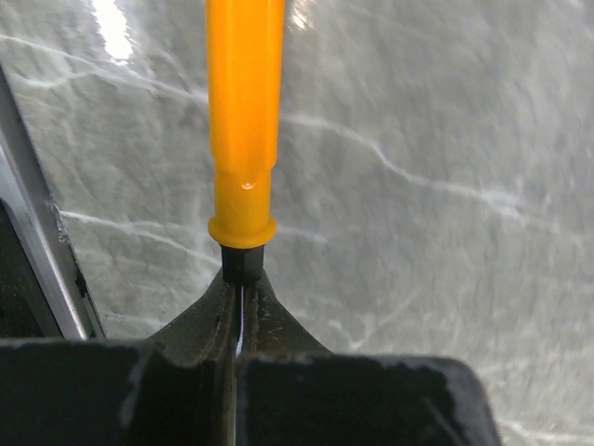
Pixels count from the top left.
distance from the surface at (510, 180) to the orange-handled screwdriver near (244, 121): 117 millimetres
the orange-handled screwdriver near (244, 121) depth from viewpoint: 94 millimetres
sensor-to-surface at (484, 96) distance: 143 millimetres
